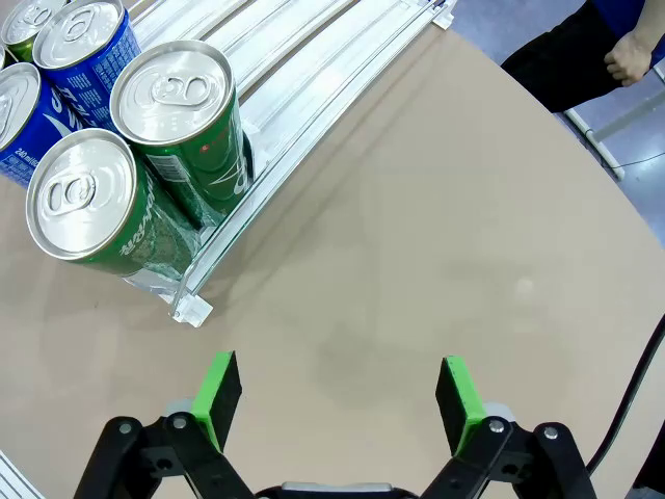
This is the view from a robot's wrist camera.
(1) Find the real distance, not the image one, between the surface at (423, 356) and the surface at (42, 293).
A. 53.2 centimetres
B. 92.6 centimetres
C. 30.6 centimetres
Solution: C
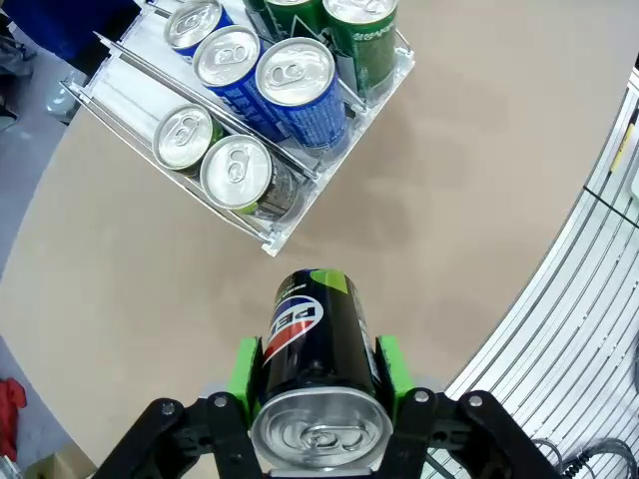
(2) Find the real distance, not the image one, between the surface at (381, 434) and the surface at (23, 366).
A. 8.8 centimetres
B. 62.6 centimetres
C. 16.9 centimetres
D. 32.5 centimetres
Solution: B
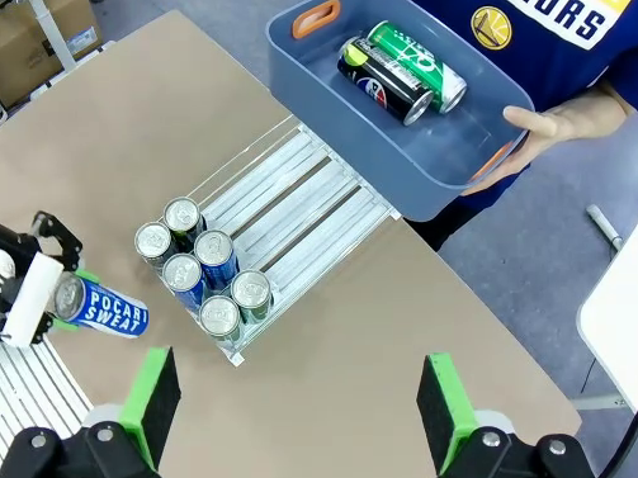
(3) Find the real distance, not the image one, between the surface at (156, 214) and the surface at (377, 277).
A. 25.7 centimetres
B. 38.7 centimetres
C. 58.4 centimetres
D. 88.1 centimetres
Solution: B
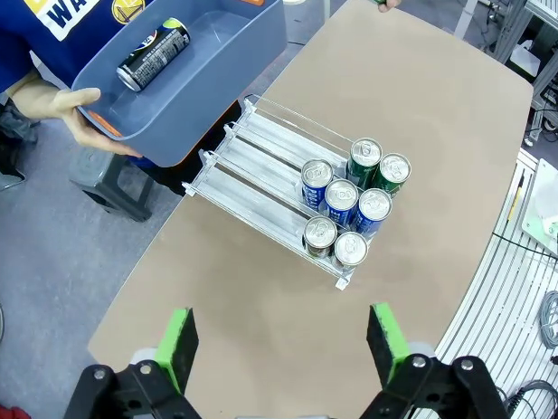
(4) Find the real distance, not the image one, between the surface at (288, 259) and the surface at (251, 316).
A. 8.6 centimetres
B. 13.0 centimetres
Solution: B
